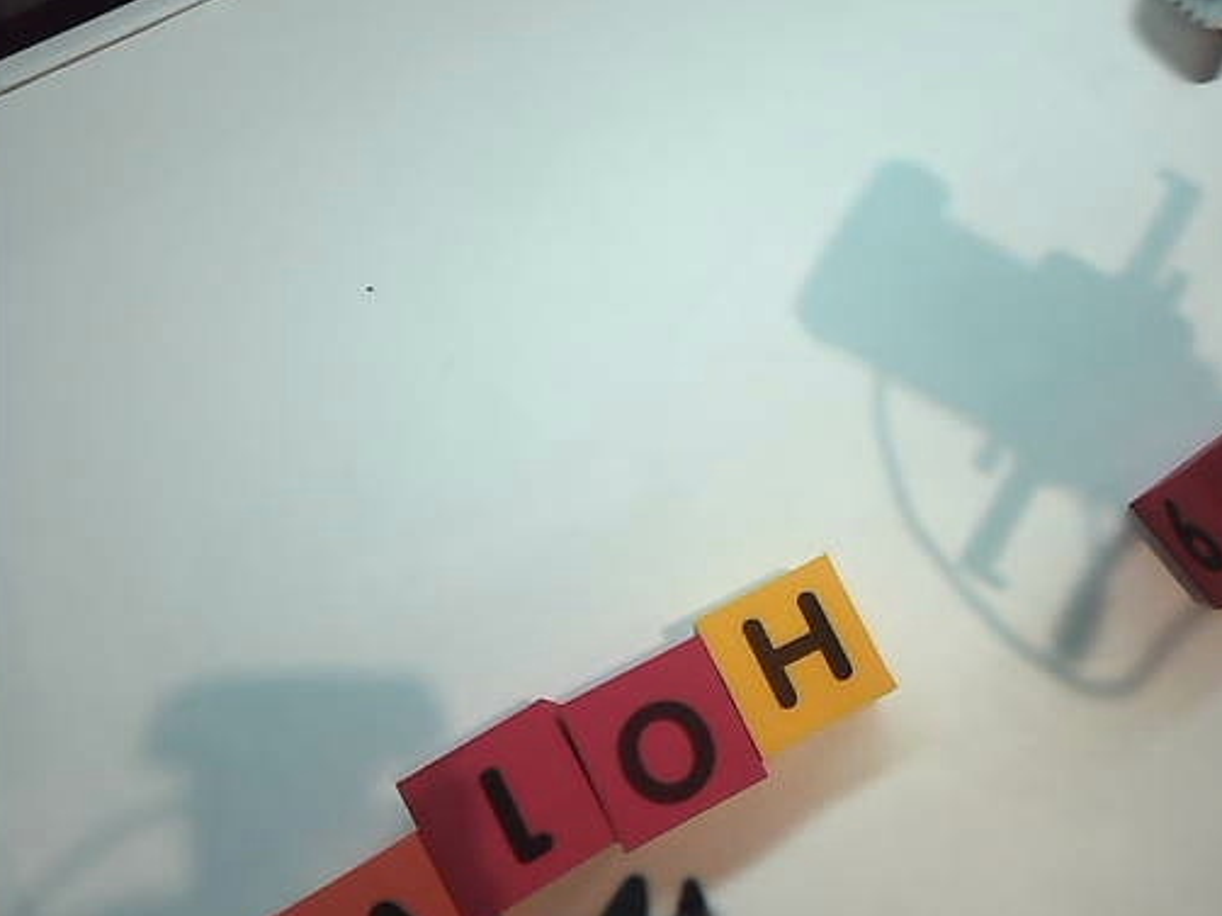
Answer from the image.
Suppose the arm on whichever side of the frame is closer handles the yellow block near (798, 659). Is that the left-side arm?
A. yes
B. no
Answer:
B
Suppose wrapping paper unrolled sideways across the frame reached the red block near (506, 807) first and the yellow block near (798, 659) second. Which edge, right or left, did it start at?
A. left
B. right
Answer:
A
